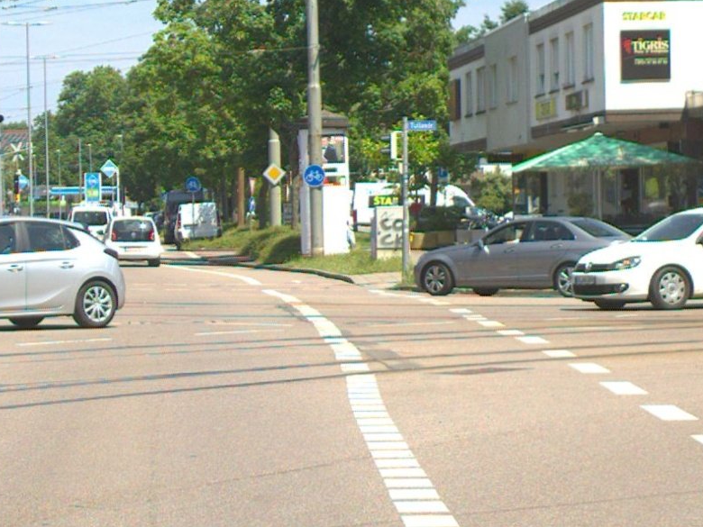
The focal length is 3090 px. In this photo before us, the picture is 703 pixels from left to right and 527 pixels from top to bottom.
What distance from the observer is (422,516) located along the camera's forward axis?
15.2m

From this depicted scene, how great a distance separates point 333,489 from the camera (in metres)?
16.7

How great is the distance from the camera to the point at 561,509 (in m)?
15.5

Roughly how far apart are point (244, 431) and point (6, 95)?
4535cm

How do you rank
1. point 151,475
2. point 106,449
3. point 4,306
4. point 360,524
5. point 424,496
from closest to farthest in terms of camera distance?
point 360,524
point 424,496
point 151,475
point 106,449
point 4,306

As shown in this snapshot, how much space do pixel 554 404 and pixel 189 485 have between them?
275 inches

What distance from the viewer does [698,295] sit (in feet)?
142

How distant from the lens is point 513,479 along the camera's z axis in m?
17.3

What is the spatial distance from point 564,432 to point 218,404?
156 inches

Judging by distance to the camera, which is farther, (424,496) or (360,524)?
(424,496)

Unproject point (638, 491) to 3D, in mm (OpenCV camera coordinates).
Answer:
(1524, 1203, 16505)

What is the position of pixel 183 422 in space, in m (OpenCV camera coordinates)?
(-1.19, 1.12, 21.79)

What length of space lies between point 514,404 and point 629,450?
4.66 meters

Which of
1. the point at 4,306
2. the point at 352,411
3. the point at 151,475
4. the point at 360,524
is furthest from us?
the point at 4,306

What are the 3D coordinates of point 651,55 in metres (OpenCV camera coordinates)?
(7.43, -5.12, 77.05)

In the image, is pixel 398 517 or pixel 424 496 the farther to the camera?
pixel 424 496

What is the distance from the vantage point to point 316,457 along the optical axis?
19.0 metres

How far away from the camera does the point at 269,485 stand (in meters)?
16.9

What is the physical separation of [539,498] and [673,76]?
61651mm

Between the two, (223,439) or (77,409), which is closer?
(223,439)

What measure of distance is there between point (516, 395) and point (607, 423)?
2.94 meters

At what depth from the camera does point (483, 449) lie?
19357 mm

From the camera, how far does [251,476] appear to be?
17.6m
